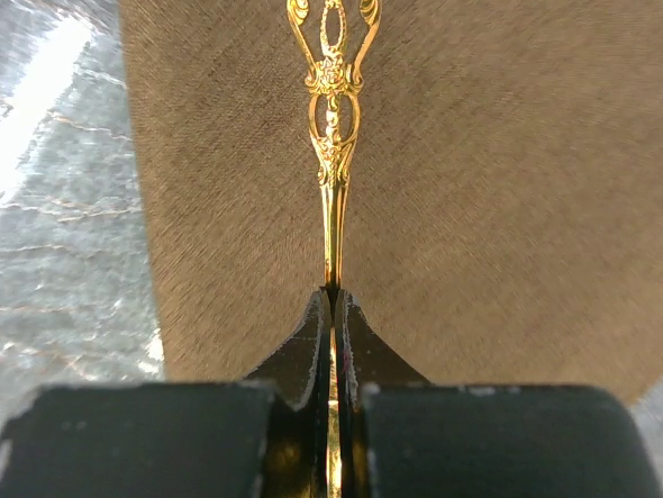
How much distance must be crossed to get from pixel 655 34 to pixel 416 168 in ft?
0.383

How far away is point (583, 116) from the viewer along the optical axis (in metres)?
0.183

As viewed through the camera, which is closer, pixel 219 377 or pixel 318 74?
pixel 318 74

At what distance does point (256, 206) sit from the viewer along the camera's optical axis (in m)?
0.168

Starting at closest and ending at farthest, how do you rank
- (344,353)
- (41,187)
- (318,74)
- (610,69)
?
(344,353) < (318,74) < (41,187) < (610,69)

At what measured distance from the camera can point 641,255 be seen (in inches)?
8.37

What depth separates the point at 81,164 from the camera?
0.155 m

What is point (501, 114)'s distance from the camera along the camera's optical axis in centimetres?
17.5

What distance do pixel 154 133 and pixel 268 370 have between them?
4.17 inches

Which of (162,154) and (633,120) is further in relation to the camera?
(633,120)

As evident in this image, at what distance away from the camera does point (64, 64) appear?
5.68 inches

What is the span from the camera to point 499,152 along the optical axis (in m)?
0.180

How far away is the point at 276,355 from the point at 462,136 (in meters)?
0.124

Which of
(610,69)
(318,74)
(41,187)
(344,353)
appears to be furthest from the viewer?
(610,69)

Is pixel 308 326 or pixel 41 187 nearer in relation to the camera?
pixel 308 326

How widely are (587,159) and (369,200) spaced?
3.96 inches

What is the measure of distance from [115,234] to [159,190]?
2.5 cm

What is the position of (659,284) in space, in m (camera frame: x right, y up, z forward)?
(0.169, -0.019, 0.221)

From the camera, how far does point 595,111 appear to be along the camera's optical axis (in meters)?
0.183

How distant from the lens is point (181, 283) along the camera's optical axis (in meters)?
0.171

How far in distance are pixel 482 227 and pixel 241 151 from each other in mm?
106

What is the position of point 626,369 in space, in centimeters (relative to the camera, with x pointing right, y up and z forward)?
(16.1, -6.6, 23.5)

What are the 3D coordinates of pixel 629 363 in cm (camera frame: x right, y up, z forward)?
(16.3, -6.3, 23.5)
